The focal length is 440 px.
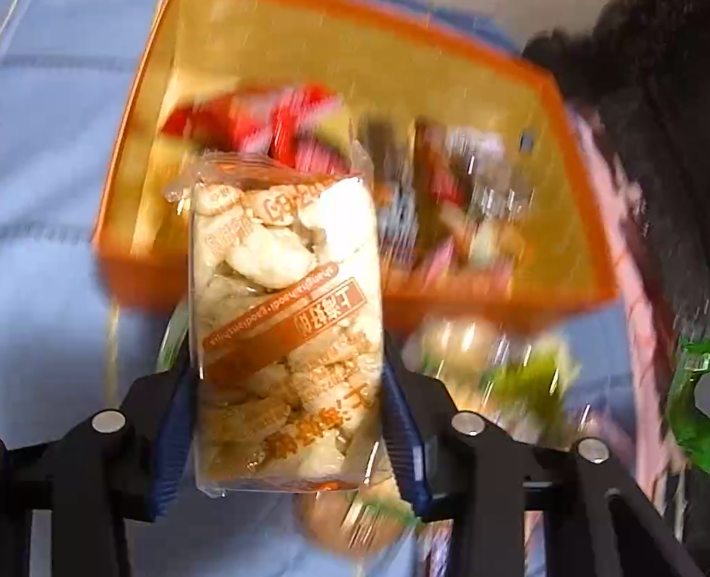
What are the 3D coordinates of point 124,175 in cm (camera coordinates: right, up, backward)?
(-12.4, 5.9, -20.6)

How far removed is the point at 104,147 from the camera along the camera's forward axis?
281 millimetres

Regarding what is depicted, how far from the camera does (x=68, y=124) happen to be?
272 mm

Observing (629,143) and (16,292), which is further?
(629,143)

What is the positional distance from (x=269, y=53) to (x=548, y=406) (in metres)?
0.36

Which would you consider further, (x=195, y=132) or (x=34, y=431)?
(x=195, y=132)

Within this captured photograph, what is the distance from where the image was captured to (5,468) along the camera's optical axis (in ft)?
0.19

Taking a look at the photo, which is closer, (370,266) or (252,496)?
(370,266)

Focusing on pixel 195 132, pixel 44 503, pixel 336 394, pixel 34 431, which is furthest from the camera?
pixel 195 132

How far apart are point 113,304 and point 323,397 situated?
21.9 centimetres

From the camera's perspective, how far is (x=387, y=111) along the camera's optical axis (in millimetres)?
386

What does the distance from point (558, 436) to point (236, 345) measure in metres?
0.32

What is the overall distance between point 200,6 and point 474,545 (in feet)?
1.11

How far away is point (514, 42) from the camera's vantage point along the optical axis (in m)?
0.50

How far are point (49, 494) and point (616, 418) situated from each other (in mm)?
528

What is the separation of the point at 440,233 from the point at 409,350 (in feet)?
0.39

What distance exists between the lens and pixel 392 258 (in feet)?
1.10

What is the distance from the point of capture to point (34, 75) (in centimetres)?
26.5

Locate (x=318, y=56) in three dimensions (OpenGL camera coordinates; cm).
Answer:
(-2.5, 18.7, -31.7)

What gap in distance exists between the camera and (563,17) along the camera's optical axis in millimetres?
452

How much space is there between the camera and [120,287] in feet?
0.73

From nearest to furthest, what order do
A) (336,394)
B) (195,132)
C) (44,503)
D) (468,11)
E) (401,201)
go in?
1. (44,503)
2. (336,394)
3. (195,132)
4. (401,201)
5. (468,11)

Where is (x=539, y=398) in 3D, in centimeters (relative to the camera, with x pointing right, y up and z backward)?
(15.0, -9.0, -32.3)
